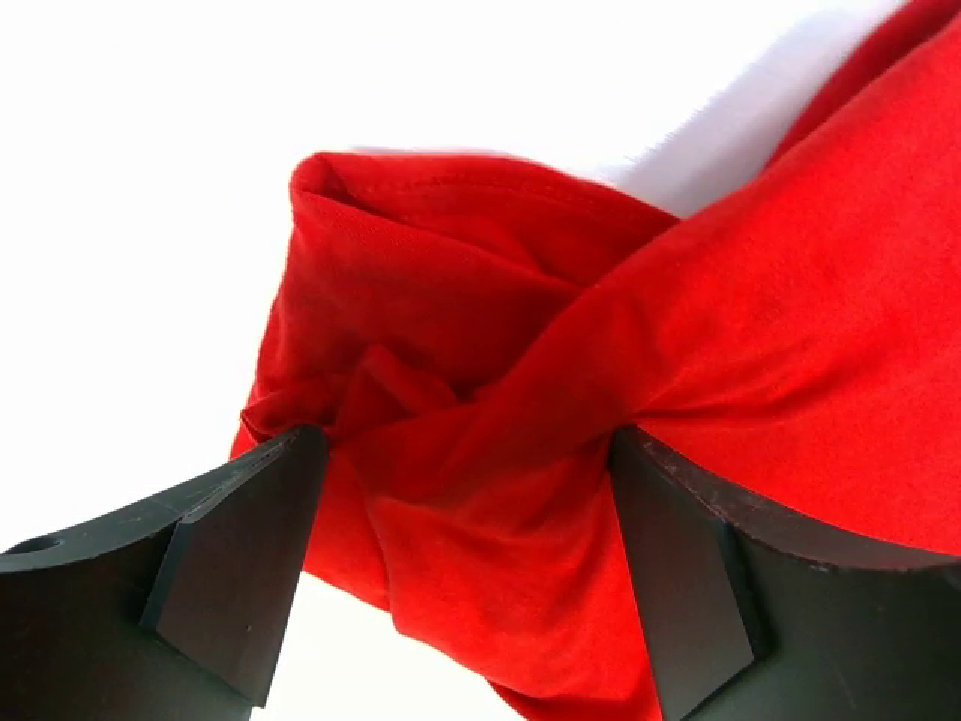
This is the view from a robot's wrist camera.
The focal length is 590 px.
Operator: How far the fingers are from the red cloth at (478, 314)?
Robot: 3.3 centimeters
